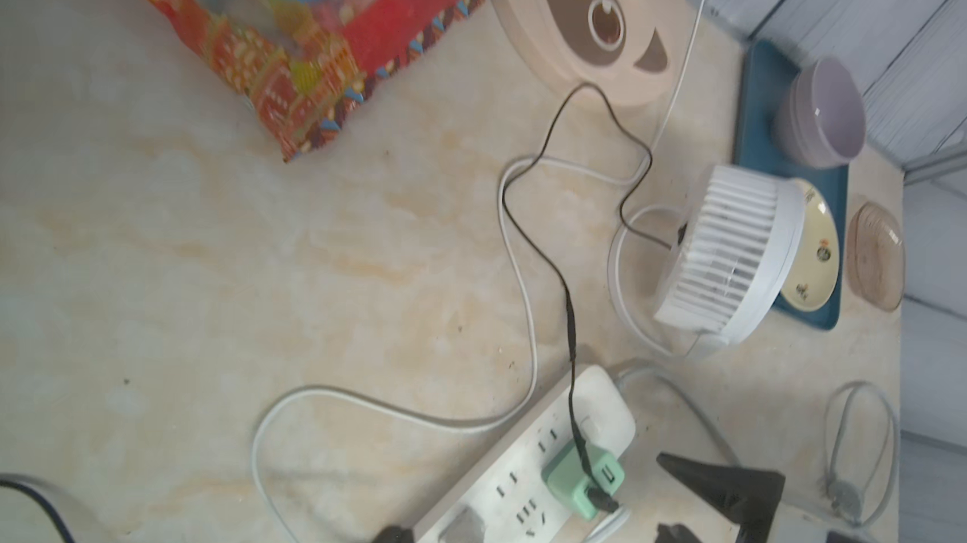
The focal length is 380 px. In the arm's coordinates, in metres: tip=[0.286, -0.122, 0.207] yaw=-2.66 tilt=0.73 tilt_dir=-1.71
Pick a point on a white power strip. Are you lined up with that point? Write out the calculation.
White power strip: at (505, 491)
Where the gripper would land if lowered vertically: (389, 412)
Offset right in the picture ≈ 0.076 m
Offset up in the picture ≈ -0.052 m
Picture right, in the arm's axes = (cos(yaw), sin(yaw)) = (cos(-2.66), sin(-2.66)) = (-0.886, -0.463)
Picture up, in the arm's axes = (-sin(yaw), cos(yaw)) = (0.463, -0.886)
Move = offset right * picture right + offset up * picture up = 0.076 * (-0.886, -0.463) + (-0.052) * (0.463, -0.886) = (-0.091, 0.011) m
Target = tip + move = (0.286, -0.122) + (-0.091, 0.011) = (0.195, -0.111) m
Distance to move = sqrt((-0.091)^2 + 0.011^2) = 0.092 m
Lined up (within 0.02 m)? 0.092 >= 0.02, so no
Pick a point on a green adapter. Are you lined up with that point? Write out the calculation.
Green adapter: at (566, 479)
Where the gripper would land if lowered vertically: (389, 412)
Offset right in the picture ≈ 0.109 m
Offset up in the picture ≈ -0.042 m
Picture right, in the arm's axes = (cos(yaw), sin(yaw)) = (cos(-2.66), sin(-2.66)) = (-0.886, -0.463)
Picture up, in the arm's axes = (-sin(yaw), cos(yaw)) = (0.463, -0.886)
Move = offset right * picture right + offset up * picture up = 0.109 * (-0.886, -0.463) + (-0.042) * (0.463, -0.886) = (-0.116, -0.013) m
Target = tip + move = (0.286, -0.122) + (-0.116, -0.013) = (0.170, -0.135) m
Distance to move = sqrt((-0.116)^2 + (-0.013)^2) = 0.117 m
Lined up (within 0.02 m)? 0.117 >= 0.02, so no
